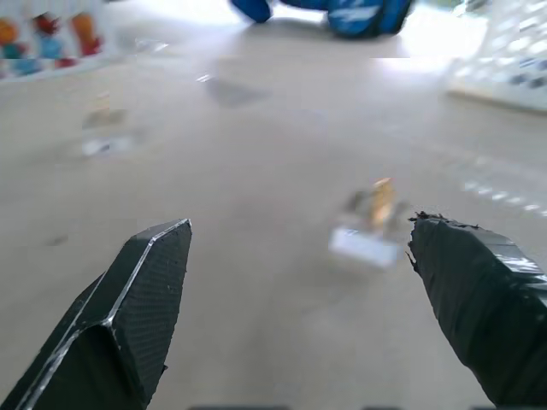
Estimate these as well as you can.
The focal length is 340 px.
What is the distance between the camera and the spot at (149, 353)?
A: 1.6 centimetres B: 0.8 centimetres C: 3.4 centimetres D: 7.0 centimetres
D
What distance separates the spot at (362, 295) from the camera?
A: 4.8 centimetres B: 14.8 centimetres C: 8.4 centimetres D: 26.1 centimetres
B
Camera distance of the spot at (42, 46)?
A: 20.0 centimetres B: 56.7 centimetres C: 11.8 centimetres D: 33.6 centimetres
D
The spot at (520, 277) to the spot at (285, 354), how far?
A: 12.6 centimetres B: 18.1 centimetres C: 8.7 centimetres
C
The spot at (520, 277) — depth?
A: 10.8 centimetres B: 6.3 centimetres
B
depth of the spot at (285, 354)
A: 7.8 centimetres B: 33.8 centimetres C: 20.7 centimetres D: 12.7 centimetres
D
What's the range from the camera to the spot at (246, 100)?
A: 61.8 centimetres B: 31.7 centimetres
B
